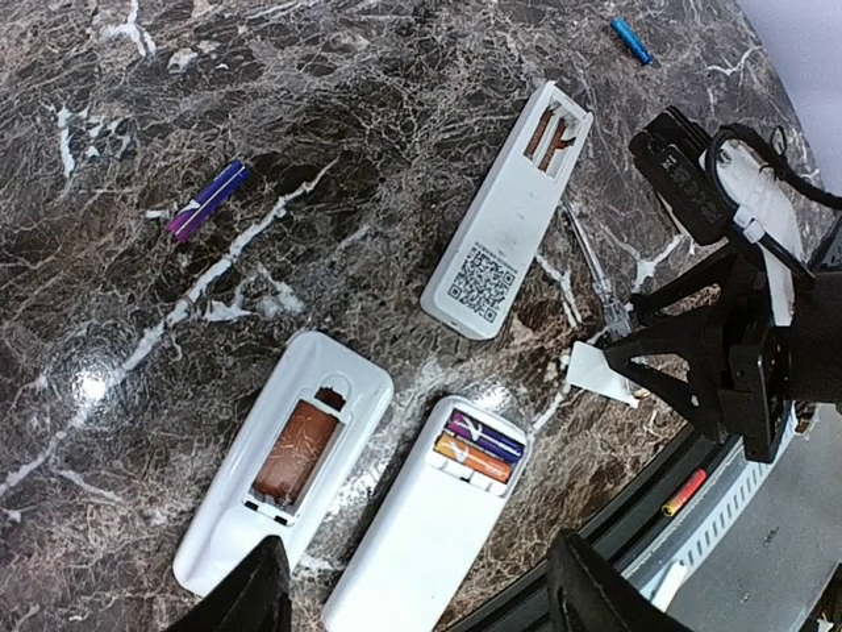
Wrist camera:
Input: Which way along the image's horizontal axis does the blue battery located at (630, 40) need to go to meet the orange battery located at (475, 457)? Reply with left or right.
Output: left
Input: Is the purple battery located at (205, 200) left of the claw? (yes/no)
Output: yes
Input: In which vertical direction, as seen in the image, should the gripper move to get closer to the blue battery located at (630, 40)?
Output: up
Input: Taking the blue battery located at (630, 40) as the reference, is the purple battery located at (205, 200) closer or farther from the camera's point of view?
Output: closer
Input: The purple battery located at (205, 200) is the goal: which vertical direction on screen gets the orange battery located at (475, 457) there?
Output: up
